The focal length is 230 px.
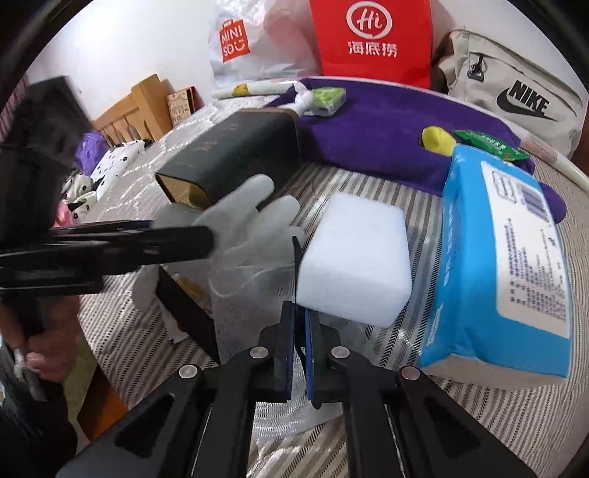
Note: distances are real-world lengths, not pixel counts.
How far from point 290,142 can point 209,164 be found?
80mm

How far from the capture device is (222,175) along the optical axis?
0.464ft

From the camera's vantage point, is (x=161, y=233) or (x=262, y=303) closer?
(x=161, y=233)

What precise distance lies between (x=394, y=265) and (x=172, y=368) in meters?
0.157

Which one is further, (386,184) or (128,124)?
(128,124)

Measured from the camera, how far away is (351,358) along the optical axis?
74 mm

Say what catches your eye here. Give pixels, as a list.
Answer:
- black strap [296,254]

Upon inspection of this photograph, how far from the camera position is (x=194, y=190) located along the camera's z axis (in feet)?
0.457

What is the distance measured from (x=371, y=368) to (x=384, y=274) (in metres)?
0.039

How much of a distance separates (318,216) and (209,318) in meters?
0.115

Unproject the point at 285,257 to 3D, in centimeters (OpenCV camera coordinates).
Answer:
(-0.9, 0.5, 14.1)

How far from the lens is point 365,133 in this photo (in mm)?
237

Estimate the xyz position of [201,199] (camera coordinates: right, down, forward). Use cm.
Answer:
(-6.8, -3.5, 14.5)

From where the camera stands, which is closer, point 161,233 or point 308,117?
point 161,233

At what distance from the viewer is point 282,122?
6.84 inches

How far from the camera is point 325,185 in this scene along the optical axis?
0.667 feet

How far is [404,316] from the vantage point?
126mm

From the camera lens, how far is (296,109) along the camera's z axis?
0.242m
